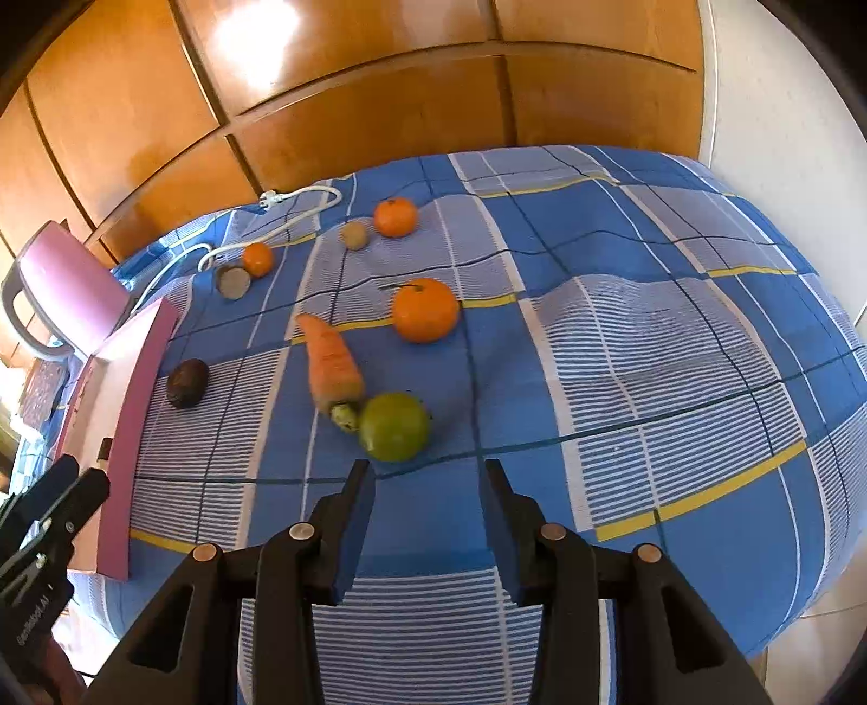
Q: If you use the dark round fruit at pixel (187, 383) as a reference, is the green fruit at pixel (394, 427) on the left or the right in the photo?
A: right
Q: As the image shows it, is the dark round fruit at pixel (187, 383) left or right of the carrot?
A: left
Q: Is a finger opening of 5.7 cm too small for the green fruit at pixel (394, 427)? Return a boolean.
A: false
